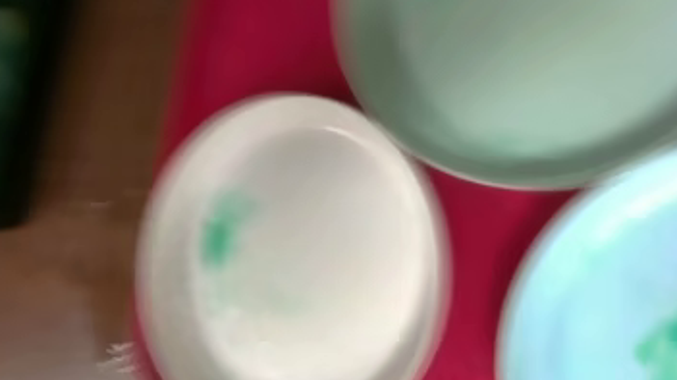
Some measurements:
Estimate depth: pixel column 18, row 43. Use a full sentence. Answer: The camera sees pixel column 18, row 43 at a depth of 506 millimeters.
Which one is farther, camera-wise: pixel column 521, row 328 or pixel column 433, row 66? Use a full sentence. Answer: As for pixel column 521, row 328 and pixel column 433, row 66, the farther away is pixel column 433, row 66.
Quick one: depth of pixel column 147, row 132? Use a full sentence. Answer: From the lens, pixel column 147, row 132 is about 422 millimeters away.
Estimate how far from the lens pixel column 421, row 53 is. Use a full sentence. Answer: Pixel column 421, row 53 sits 327 millimeters from the camera.
I need the actual distance from pixel column 614, row 126 to pixel column 147, row 132, not the on-screen one. Use a full sentence. Answer: The estimated distance from pixel column 147, row 132 to pixel column 614, row 126 is 287 millimeters.
